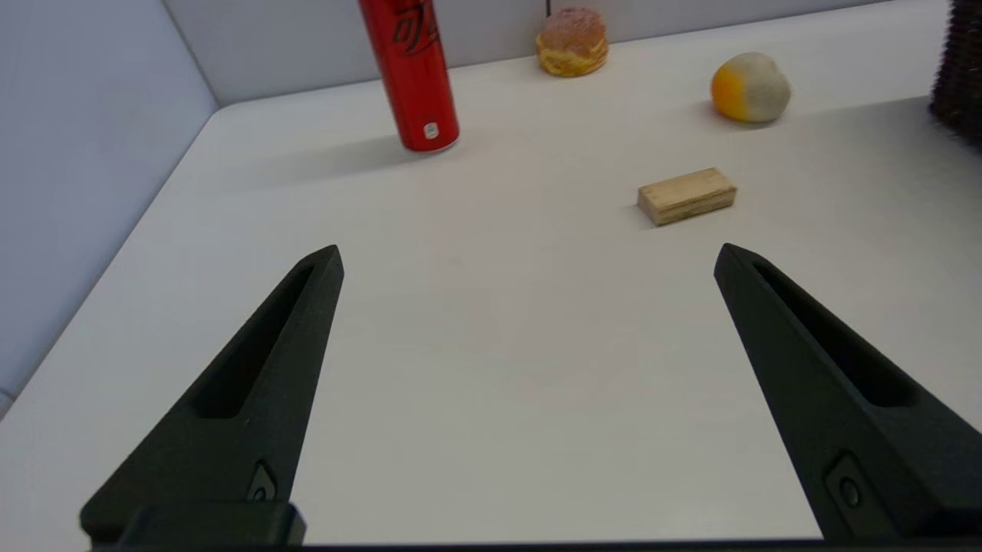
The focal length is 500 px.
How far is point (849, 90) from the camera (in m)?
0.45
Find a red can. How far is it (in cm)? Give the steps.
Location: (414, 81)
Opposite edges: (383, 79), (445, 63)
Apparent size = sqrt((445 - 383)^2 + (79 - 63)^2) = 64 px
Real size ≈ 5.3 cm
Distance = focal length * real size / apparent size = 500 * 5.3 / 64 = 41.4 cm
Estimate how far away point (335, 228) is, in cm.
40.0
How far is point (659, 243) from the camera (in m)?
0.34
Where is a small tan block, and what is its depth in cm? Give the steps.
Location: (693, 194)
Opposite edges: (641, 208), (732, 184)
Apparent size = sqrt((732 - 641)^2 + (208 - 184)^2) = 94 px
Real size ≈ 6.5 cm
Distance = focal length * real size / apparent size = 500 * 6.5 / 94 = 34.6 cm
